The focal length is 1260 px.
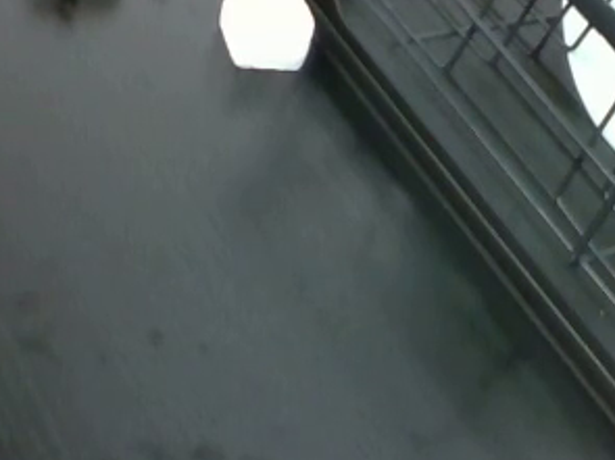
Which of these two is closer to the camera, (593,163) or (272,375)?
(272,375)

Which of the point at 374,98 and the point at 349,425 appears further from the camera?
the point at 374,98

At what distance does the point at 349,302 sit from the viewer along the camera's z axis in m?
0.53

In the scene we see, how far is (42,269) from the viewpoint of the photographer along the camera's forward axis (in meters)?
0.49

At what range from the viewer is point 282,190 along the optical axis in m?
0.56

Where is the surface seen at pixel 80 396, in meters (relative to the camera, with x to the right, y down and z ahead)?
(-0.081, 0.060, 0.455)

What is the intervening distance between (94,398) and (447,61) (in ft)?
0.92

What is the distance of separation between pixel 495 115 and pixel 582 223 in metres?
0.07

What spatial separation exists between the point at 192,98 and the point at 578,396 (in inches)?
8.59

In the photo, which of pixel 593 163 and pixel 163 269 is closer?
pixel 163 269

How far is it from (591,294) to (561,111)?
12.7 centimetres

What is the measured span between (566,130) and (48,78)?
0.25 metres

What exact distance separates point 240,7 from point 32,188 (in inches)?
5.89

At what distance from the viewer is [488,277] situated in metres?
0.56

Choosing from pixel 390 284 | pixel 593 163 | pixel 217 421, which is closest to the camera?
pixel 217 421

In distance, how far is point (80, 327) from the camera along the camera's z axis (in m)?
0.47

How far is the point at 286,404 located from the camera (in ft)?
1.58

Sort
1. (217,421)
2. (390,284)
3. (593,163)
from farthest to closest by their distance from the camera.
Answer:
(593,163)
(390,284)
(217,421)

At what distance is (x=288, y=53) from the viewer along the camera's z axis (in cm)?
62.0

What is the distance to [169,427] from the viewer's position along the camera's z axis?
458mm

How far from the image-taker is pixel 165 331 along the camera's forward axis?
1.596 feet

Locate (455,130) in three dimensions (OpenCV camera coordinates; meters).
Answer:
(0.071, -0.048, 0.608)

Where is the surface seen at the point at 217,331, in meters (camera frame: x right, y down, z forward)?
(-0.035, 0.040, 0.495)
